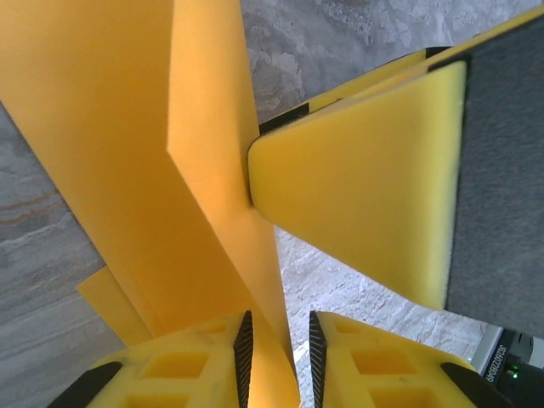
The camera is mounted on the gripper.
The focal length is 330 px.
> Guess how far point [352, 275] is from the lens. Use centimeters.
15.2
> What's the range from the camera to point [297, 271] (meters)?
0.128
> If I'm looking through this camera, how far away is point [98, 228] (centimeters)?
8.0
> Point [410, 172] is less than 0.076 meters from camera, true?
Yes.
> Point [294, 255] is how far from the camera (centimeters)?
12.7
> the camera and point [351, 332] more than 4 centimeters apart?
Yes.
